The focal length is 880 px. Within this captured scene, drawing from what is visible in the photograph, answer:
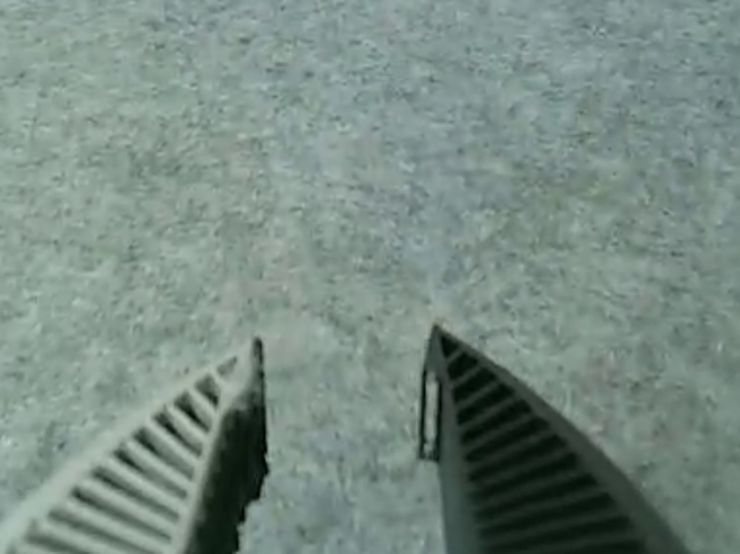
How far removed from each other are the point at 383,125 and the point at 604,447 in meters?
0.123

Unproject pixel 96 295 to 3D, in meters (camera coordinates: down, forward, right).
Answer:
(0.005, 0.250, -0.077)

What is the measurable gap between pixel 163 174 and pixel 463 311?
0.105 m

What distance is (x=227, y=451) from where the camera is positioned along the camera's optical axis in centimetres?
10.6

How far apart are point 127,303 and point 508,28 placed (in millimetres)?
166

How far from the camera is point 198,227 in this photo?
0.263 metres

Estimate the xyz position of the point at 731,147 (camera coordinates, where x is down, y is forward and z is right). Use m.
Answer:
(-0.041, 0.278, 0.114)

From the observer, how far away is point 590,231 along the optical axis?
260 mm

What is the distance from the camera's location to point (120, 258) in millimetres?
257

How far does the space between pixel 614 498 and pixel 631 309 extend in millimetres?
153

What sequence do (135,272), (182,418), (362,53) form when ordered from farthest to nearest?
(362,53), (135,272), (182,418)

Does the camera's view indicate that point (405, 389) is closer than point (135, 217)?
Yes

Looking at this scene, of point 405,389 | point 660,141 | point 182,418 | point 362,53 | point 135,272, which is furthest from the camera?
point 362,53

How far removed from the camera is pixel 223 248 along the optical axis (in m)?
0.259

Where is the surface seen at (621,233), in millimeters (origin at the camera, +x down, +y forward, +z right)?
(-13, 259, 74)

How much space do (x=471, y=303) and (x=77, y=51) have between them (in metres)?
0.172

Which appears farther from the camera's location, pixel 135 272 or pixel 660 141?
pixel 660 141

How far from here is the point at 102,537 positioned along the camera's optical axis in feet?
0.296

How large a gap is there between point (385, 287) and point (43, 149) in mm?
123

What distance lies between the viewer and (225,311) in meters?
0.246

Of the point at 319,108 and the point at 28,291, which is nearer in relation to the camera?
the point at 28,291

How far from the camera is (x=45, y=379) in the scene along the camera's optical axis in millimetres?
235

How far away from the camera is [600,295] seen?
0.811ft
